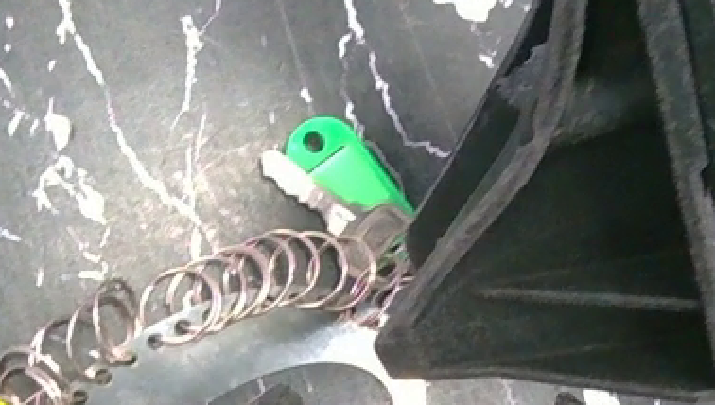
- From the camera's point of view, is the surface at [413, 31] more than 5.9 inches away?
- Yes.
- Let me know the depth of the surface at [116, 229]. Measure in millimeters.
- 234 millimeters.
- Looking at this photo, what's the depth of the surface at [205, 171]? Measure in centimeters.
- 24.2 centimeters.
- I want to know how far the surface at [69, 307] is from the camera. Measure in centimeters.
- 22.7 centimeters.
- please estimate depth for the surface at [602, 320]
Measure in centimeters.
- 16.4 centimeters.
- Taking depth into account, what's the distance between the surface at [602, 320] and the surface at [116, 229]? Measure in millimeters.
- 137 millimeters.
